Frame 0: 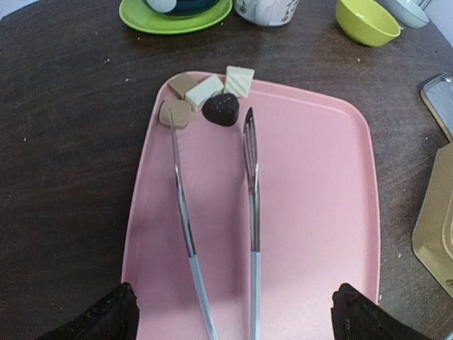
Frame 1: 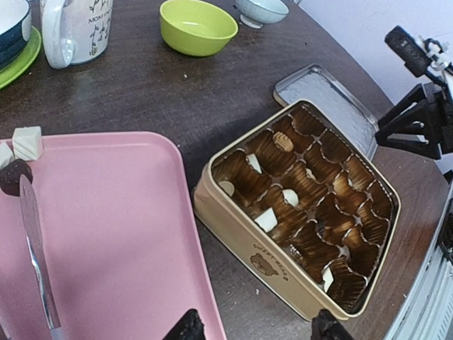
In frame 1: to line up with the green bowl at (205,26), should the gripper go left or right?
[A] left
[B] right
A
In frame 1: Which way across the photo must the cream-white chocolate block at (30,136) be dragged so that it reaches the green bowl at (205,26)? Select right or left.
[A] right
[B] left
A
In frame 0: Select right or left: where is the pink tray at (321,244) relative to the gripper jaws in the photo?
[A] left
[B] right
B
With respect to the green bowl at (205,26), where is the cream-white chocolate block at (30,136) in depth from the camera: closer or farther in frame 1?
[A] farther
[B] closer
B
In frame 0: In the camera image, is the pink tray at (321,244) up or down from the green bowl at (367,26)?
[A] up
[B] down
B
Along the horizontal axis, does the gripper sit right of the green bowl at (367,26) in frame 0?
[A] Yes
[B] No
B
